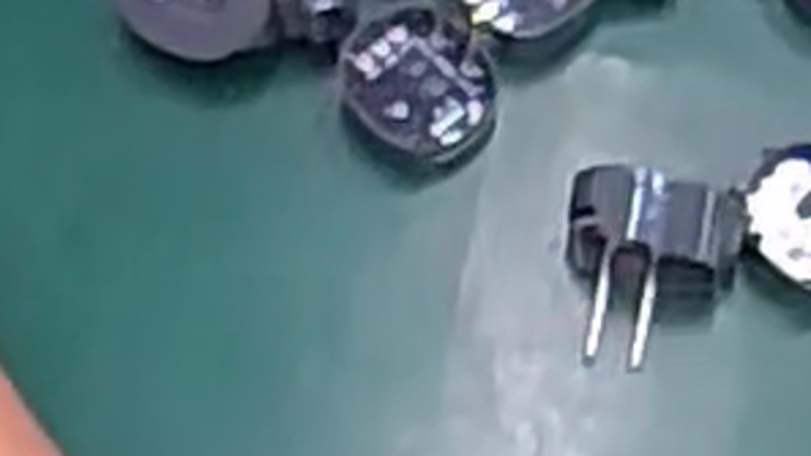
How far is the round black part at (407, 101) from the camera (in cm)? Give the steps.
Edge pixels: (417, 3), (417, 178)
Real size: about 3.1 cm
Size in pixels = 178 - 3 = 175 px
Focal length: about 2020 px
Depth = focal length * real size / size in pixels = 2020 * 3.1 / 175 = 35.8 cm
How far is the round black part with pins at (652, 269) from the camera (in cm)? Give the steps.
Edge pixels: (636, 166), (636, 371)
Real size: about 3.5 cm
Size in pixels = 371 - 166 = 205 px
Depth = focal length * real size / size in pixels = 2020 * 3.5 / 205 = 34.5 cm
